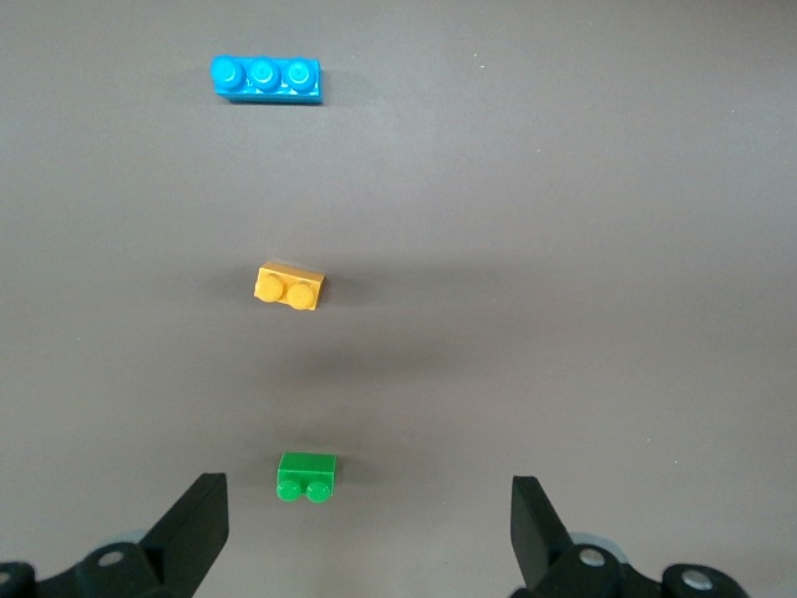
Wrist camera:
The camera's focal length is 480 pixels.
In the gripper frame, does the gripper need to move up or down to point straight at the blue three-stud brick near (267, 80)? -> up
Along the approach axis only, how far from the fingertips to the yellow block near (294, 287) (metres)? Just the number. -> 0.314
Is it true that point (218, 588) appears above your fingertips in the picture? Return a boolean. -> False
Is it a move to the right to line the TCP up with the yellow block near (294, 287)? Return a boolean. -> False
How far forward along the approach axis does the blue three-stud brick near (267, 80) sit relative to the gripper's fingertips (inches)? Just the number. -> 11.4
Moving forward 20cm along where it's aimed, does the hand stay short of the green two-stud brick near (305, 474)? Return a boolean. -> True
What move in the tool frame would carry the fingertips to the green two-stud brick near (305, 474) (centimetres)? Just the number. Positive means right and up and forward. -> (-9.8, -15.9, 36.0)
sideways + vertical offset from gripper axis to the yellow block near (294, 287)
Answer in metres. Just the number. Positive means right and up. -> (-0.096, 0.052)
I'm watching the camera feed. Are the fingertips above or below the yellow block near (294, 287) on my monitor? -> Below
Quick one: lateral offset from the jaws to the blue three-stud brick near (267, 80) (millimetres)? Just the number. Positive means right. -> -112
